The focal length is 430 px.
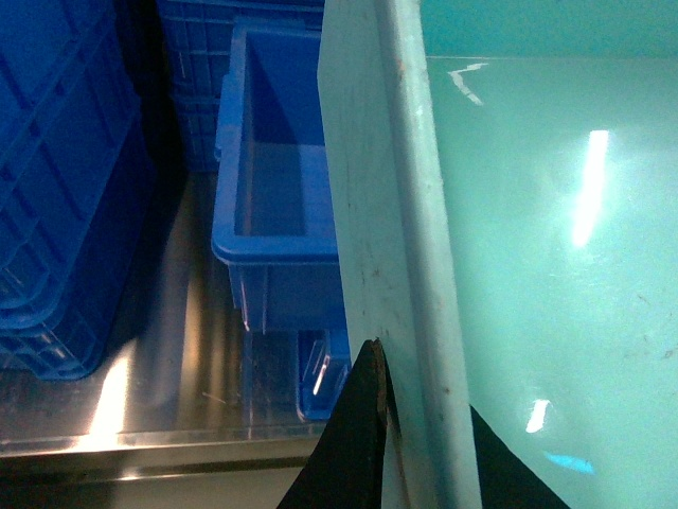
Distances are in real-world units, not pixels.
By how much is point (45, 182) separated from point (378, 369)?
19.99 inches

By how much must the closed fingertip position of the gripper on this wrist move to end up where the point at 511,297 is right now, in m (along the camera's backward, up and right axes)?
(-0.063, 0.010, 0.052)

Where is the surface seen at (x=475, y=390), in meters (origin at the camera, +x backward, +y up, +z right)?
(-0.152, -0.044, 0.044)

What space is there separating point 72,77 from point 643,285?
0.595m

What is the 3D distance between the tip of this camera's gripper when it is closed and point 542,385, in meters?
0.088

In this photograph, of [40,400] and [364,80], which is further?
[40,400]

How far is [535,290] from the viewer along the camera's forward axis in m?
0.165

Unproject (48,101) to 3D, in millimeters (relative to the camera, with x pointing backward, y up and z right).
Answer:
(-464, 176, -323)

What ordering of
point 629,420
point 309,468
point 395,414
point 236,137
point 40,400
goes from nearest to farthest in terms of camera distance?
point 309,468, point 395,414, point 629,420, point 236,137, point 40,400

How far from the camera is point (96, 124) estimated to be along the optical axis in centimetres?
57.2

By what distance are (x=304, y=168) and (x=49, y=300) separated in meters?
0.409

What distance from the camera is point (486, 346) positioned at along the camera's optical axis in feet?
0.516

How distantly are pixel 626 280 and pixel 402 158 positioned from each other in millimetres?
157

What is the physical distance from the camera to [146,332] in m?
0.656

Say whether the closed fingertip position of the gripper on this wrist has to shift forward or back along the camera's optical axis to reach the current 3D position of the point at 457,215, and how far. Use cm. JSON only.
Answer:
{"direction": "forward", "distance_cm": 6.4}

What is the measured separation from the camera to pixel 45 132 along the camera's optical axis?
1.502 feet

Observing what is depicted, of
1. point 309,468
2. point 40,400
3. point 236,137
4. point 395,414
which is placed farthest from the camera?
point 40,400

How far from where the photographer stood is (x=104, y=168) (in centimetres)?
58.9

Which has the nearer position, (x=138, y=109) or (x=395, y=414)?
(x=395, y=414)

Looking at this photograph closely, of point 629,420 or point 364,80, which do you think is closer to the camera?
point 364,80

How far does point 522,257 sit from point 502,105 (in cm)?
6.3

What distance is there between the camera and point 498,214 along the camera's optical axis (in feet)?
0.550

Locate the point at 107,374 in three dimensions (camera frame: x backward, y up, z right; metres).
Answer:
(-0.604, -0.154, -0.338)

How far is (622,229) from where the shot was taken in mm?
179

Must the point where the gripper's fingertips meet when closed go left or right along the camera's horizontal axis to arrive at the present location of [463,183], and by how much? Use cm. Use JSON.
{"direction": "right", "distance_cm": 3.6}

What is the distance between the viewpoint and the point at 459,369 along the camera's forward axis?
6.4 centimetres

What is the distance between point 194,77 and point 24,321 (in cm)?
43.6
